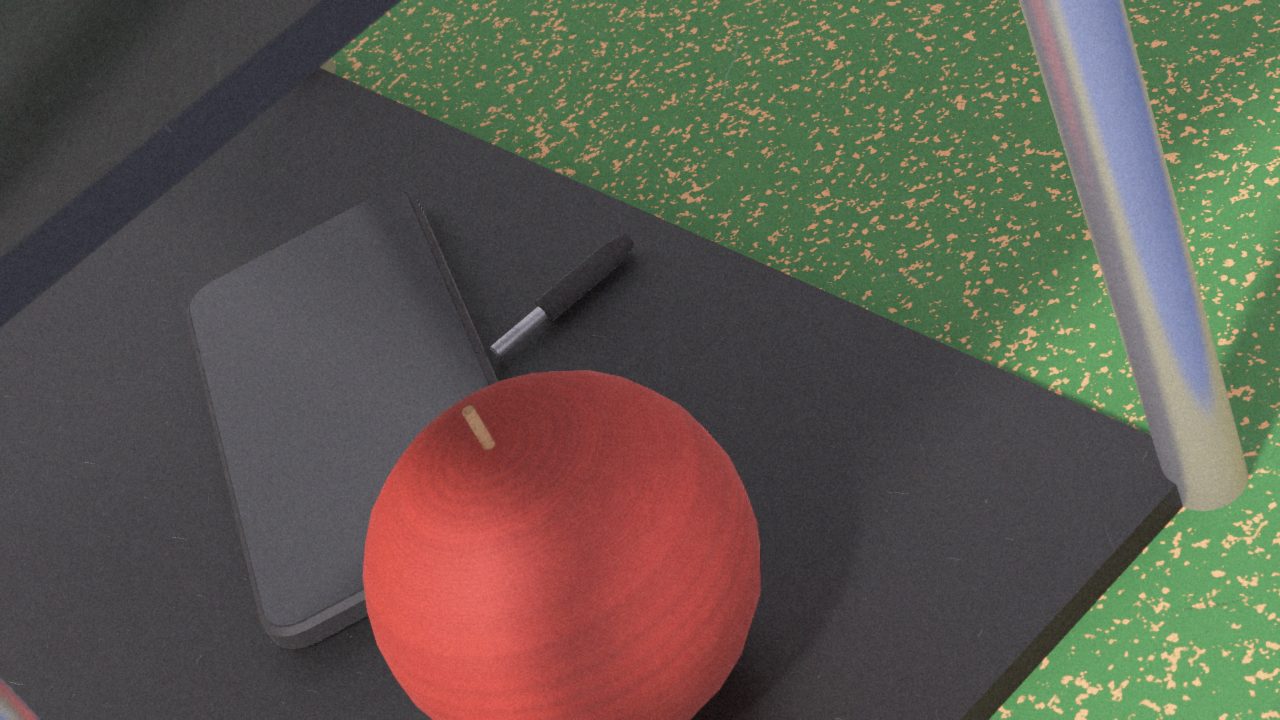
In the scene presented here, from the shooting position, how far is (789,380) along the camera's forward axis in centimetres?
50.4

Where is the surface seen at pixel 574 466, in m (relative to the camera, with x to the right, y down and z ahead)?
(-0.013, 0.020, 0.400)

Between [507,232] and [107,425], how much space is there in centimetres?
12.7

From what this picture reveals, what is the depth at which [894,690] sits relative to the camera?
0.427 m

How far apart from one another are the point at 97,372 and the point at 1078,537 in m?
0.311

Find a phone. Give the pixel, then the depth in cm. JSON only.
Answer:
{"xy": [328, 396], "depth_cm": 55.2}

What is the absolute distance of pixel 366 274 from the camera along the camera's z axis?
1.922 feet

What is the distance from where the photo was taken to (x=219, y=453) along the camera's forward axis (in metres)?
0.566

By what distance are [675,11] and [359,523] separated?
0.221 meters

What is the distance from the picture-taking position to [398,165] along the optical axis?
635 millimetres

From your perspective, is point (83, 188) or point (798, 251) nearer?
point (83, 188)

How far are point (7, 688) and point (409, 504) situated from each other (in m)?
0.145

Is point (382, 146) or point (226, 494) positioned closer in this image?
point (226, 494)

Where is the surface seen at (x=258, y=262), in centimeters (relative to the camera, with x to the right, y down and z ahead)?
(-11.2, -2.9, 61.0)

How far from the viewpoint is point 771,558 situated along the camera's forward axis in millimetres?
465

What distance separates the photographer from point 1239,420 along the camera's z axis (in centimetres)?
45.3

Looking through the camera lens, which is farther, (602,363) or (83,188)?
(602,363)

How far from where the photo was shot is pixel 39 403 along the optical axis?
2.019 ft
